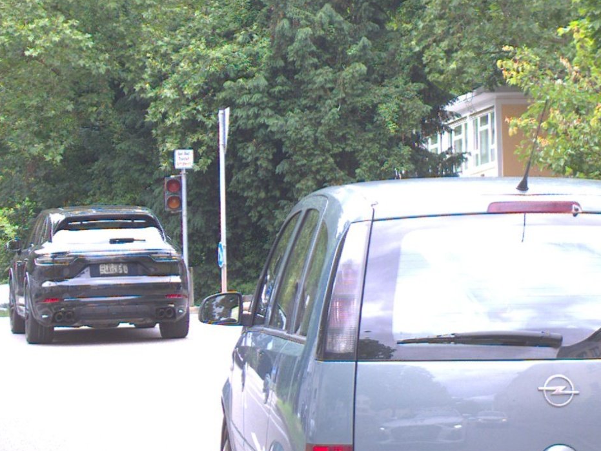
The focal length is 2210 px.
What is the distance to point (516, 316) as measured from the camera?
6.71 metres

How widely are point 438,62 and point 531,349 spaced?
41746mm

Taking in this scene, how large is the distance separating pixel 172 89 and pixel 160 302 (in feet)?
78.8

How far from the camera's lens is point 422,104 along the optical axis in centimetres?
4741

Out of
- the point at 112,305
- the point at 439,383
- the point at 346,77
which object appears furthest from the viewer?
the point at 346,77

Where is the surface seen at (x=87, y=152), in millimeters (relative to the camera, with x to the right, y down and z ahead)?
(-5235, -1787, 54284)

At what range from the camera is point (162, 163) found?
51457mm

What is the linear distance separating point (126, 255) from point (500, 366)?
19682 millimetres

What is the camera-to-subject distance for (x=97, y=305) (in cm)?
2578

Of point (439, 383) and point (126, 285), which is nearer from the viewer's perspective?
point (439, 383)

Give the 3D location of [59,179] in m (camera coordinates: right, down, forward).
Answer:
(-5.92, -1.12, 54.20)

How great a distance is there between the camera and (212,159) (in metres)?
48.9

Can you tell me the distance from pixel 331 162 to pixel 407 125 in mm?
1859

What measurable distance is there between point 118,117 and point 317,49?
8.96 m

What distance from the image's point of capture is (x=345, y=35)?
47570 mm

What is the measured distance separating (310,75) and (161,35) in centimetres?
391

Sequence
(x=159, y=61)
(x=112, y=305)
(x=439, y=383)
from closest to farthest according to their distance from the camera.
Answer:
(x=439, y=383)
(x=112, y=305)
(x=159, y=61)

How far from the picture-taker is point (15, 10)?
49.4 metres

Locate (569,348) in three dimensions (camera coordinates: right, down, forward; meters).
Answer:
(0.80, 0.36, 6.62)

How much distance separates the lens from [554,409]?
20.7 ft

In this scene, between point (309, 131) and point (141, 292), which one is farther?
point (309, 131)

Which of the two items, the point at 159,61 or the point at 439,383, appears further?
the point at 159,61

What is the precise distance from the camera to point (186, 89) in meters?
48.9
